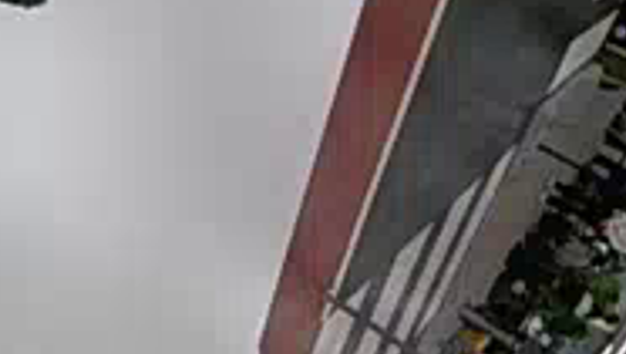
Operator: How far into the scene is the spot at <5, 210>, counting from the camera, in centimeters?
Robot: 33.4 cm
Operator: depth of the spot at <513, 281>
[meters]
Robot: 9.769 m
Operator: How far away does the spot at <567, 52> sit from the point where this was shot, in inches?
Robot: 254.0 in
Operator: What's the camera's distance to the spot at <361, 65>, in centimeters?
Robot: 300.9 cm
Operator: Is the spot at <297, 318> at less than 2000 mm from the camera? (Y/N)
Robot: N
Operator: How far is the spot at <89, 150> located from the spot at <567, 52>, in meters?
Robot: 6.631 m
